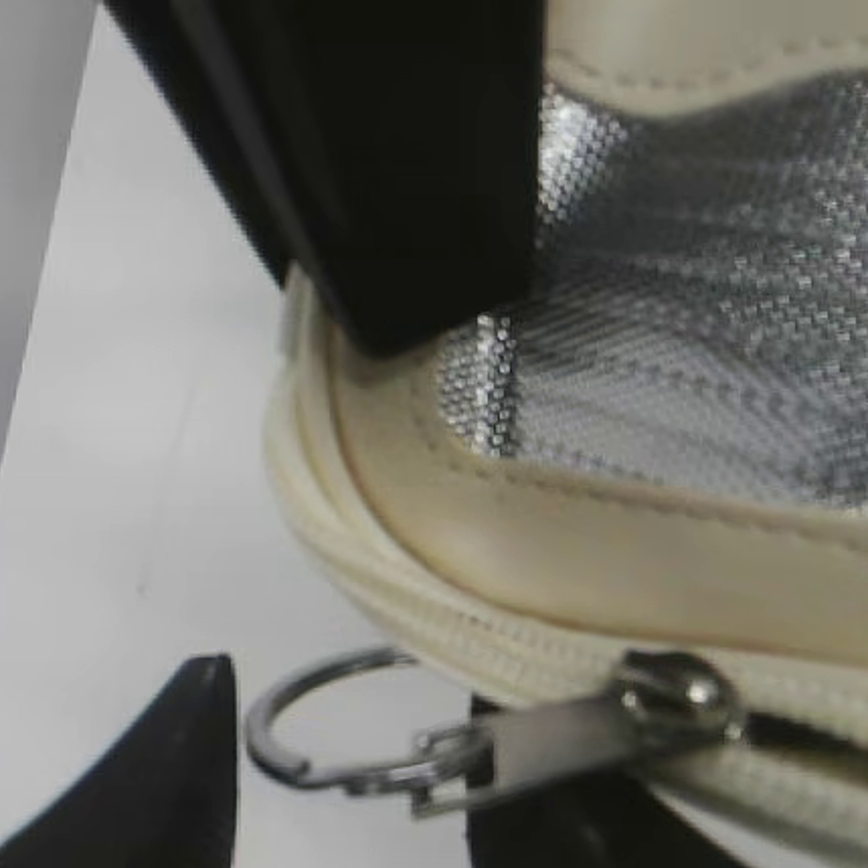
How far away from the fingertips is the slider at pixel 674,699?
Distance is 1.7 in.
